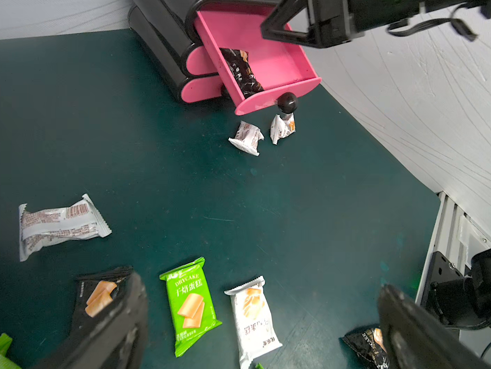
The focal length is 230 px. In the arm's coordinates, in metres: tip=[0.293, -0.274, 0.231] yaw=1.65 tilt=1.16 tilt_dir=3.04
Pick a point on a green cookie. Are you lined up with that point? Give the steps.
Green cookie: pixel (190, 306)
Spot straight below the gripper: (188, 334)
Error right in the image ~ -0.003 m
Error up in the image ~ 0.023 m
Image right, in the arm's axes = (cos(yaw), sin(yaw)) = (cos(1.65), sin(1.65)) = (-0.079, 0.997)
Image up, in the arm's axes = (-sin(yaw), cos(yaw)) = (-0.997, -0.079)
Move = error right * image right + error up * image up = -0.003 * (-0.079, 0.997) + 0.023 * (-0.997, -0.079) = (-0.023, -0.005) m
New position = tip + move = (0.293, -0.274) + (-0.023, -0.005) = (0.270, -0.279) m
Length of the move = sqrt((-0.023)**2 + (-0.005)**2) = 0.024 m
Lined up (within 0.02 m)? 0.024 >= 0.02, so no
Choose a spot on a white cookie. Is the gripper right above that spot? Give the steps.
White cookie: pixel (253, 321)
Spot straight below the gripper: (188, 334)
Error right in the image ~ 0.071 m
Error up in the image ~ 0.012 m
Image right, in the arm's axes = (cos(yaw), sin(yaw)) = (cos(1.65), sin(1.65)) = (-0.079, 0.997)
Image up, in the arm's axes = (-sin(yaw), cos(yaw)) = (-0.997, -0.079)
Move = error right * image right + error up * image up = 0.071 * (-0.079, 0.997) + 0.012 * (-0.997, -0.079) = (-0.018, 0.070) m
New position = tip + move = (0.293, -0.274) + (-0.018, 0.070) = (0.275, -0.204) m
Length of the move = sqrt((-0.018)**2 + 0.070**2) = 0.072 m
Lined up (within 0.02 m)? 0.072 >= 0.02, so no
